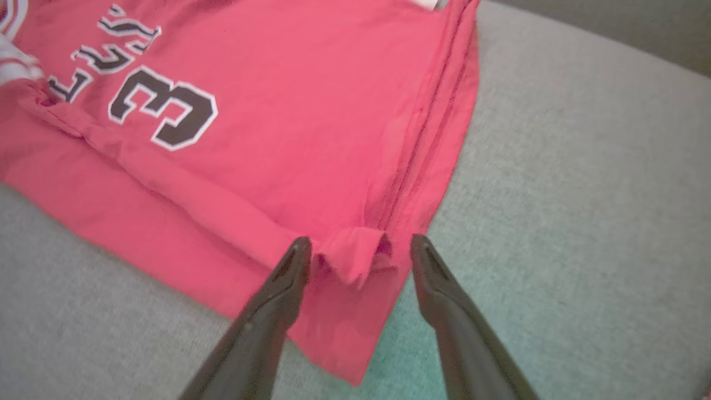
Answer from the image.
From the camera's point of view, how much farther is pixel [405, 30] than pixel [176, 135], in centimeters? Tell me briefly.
2.5 centimetres behind.
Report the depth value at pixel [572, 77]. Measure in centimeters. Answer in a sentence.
It's roughly 17.1 centimetres from the lens.
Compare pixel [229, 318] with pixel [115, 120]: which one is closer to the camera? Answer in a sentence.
I'd say pixel [229, 318].
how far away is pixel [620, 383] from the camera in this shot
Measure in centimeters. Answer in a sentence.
That's 11.7 centimetres.
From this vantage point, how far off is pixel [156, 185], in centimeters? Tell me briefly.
Depth: 14.6 centimetres.
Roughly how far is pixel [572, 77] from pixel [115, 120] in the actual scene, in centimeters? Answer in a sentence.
That's roughly 29.4 centimetres.
